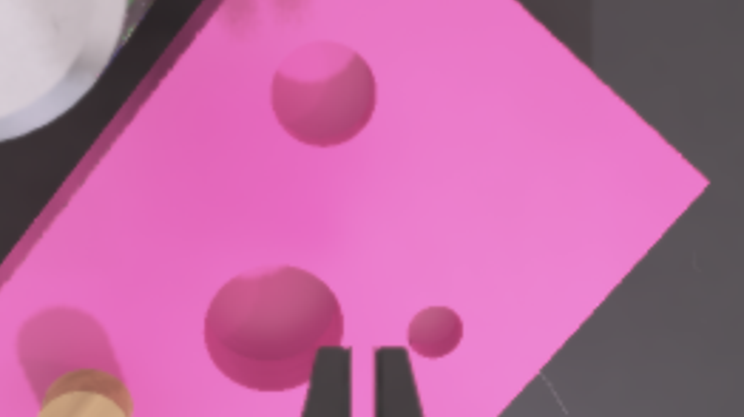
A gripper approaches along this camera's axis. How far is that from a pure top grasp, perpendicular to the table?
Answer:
19 degrees
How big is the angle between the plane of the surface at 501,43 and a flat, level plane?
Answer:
0 degrees
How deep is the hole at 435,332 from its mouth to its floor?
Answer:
0.8 centimetres
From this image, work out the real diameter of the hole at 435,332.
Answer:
1.4 centimetres
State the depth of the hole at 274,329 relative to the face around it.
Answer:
1.7 centimetres
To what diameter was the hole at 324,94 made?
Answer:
2.3 centimetres
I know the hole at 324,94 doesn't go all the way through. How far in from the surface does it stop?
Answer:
0.9 centimetres
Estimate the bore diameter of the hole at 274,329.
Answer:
3.3 centimetres
